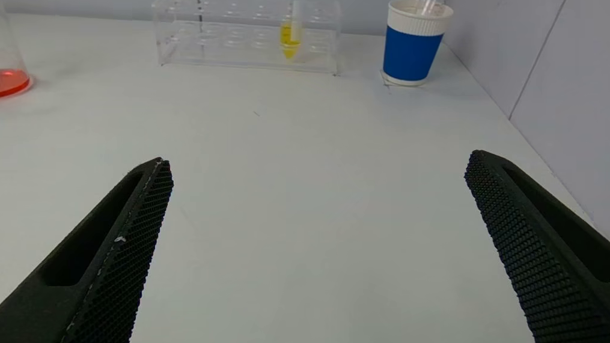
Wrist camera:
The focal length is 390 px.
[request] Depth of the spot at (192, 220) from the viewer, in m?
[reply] Looks like 0.29 meters.
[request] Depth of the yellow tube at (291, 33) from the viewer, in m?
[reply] Looks like 0.50 meters.
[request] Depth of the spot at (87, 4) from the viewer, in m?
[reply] Looks like 0.64 meters.
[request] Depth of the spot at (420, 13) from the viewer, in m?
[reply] Looks like 0.49 meters.
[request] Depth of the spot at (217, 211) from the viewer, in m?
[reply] Looks like 0.31 meters.
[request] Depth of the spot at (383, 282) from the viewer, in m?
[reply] Looks like 0.26 meters.
